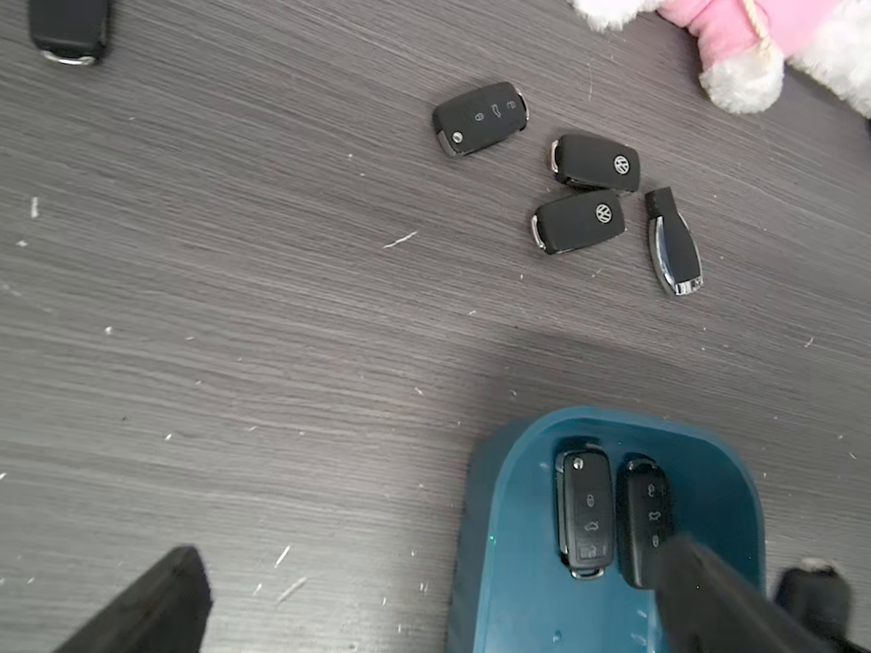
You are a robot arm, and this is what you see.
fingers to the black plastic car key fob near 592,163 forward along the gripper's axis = 28.0 centimetres
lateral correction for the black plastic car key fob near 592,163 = right
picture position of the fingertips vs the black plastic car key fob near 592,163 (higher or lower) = lower
